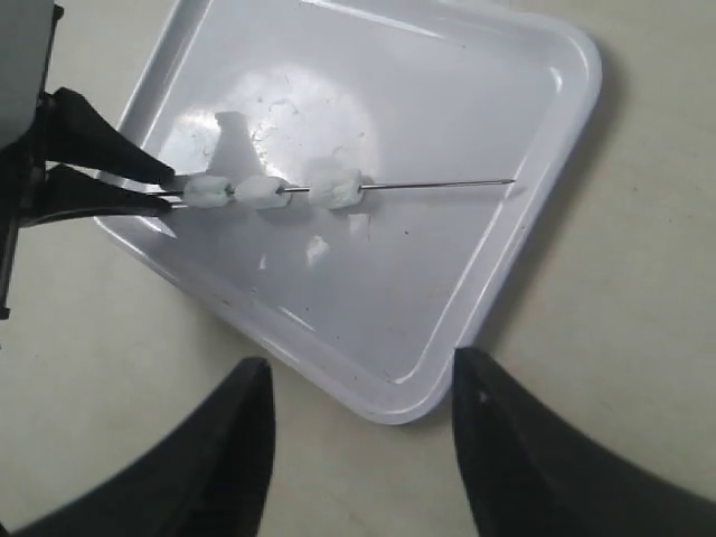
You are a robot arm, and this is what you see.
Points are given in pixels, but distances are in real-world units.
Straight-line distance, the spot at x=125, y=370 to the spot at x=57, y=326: 6.9 cm.
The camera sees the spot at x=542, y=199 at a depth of 23.5 cm.
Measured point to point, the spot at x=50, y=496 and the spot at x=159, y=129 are 23.5 cm apart.
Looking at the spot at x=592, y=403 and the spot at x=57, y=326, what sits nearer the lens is the spot at x=592, y=403.
